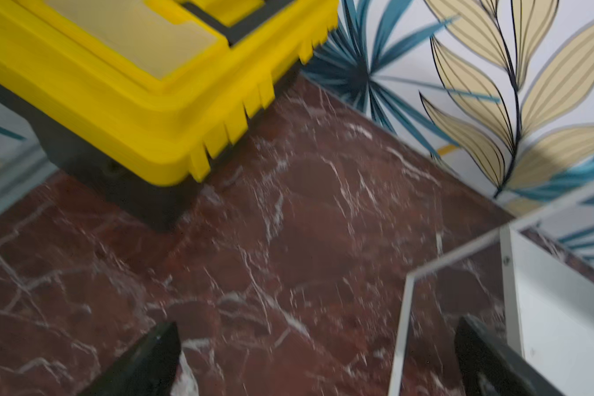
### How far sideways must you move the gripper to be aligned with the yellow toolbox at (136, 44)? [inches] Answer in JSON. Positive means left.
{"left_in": 5.0}

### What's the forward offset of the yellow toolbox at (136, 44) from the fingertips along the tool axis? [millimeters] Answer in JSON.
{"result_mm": 159}

